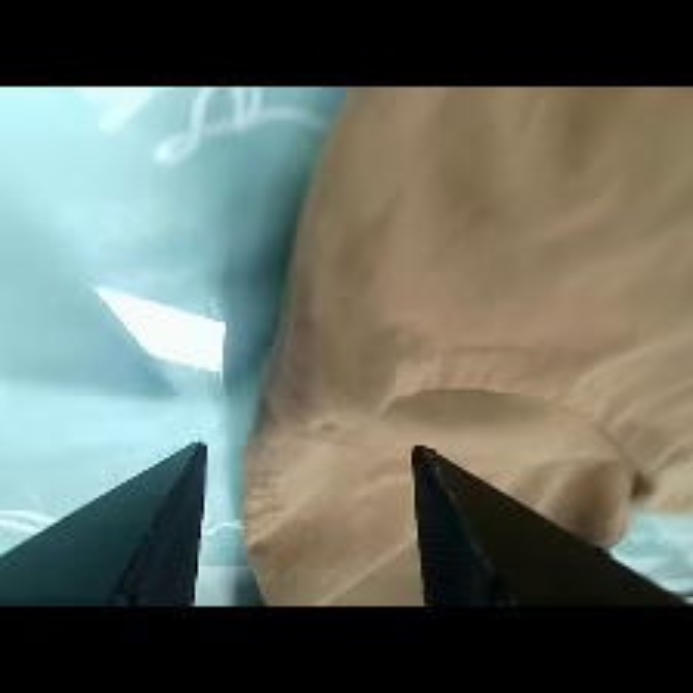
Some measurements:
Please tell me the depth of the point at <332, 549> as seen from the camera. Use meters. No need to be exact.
0.25 meters
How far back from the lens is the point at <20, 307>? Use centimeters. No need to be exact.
14 centimeters
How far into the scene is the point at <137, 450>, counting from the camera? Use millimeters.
183 millimeters
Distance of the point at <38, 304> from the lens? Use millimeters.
144 millimeters
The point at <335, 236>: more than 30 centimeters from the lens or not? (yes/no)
No
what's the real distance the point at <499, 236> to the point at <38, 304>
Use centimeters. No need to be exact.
11 centimeters
